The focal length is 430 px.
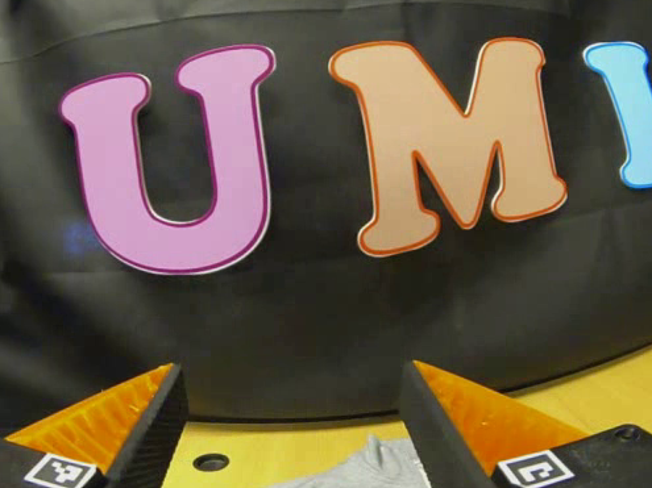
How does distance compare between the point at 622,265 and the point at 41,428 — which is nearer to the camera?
the point at 41,428

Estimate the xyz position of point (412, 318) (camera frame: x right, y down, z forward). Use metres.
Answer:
(0.121, 0.120, 0.572)

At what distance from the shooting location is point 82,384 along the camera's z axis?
1.894 feet

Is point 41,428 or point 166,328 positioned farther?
point 166,328

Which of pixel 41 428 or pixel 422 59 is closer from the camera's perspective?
pixel 41 428

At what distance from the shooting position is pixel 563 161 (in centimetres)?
54.9

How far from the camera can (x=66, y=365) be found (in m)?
0.57

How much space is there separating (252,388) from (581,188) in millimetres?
590

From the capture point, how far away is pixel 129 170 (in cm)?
52.7

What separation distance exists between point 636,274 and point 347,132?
52.3cm

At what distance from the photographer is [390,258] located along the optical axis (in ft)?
1.82

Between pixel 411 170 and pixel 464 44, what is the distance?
0.24 meters

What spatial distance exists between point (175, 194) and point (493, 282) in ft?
1.54

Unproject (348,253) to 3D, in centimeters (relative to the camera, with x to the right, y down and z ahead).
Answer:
(2.9, 1.4, 55.3)

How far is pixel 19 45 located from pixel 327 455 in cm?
88.5

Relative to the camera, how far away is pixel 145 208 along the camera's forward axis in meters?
0.53

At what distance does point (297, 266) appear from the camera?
55.1cm

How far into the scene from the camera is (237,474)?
1.655 feet

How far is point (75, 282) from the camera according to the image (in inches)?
21.28

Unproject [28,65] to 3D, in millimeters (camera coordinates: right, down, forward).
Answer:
(-486, -313, 501)

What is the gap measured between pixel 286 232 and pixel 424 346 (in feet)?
0.89
